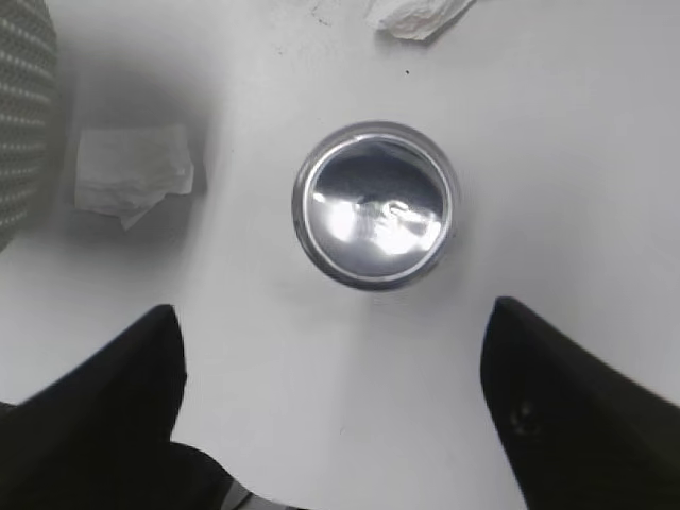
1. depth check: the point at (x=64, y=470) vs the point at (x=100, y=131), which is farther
The point at (x=100, y=131).
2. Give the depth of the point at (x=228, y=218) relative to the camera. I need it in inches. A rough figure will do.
12 in.
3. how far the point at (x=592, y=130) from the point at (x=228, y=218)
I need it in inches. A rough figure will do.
9 in.
